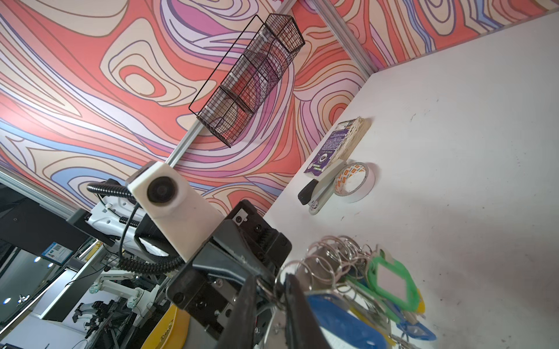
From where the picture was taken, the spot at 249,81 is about 640 mm away.
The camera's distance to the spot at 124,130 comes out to 628 mm.
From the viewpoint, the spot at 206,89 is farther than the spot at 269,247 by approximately 457 mm.
